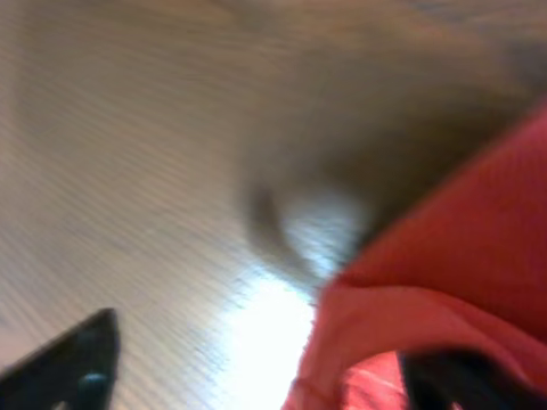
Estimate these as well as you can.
Between the surface at (x=52, y=224) and the surface at (x=133, y=326), the distance is 2.7 in.
Comparing the surface at (x=531, y=272) and the surface at (x=336, y=112), the smaller distance from the camera belongs to the surface at (x=531, y=272).
Of the surface at (x=162, y=173) and the surface at (x=276, y=173), the camera is farther from the surface at (x=162, y=173).
The surface at (x=52, y=224) is at a depth of 7.1 in.
Relative to the camera, the surface at (x=394, y=48) sits at a depth of 4.0 in.
The vector from the surface at (x=531, y=272) to the surface at (x=394, y=48) has a length of 2.6 in.
Relative to the camera, the surface at (x=133, y=326) sits at a depth of 6.3 in.
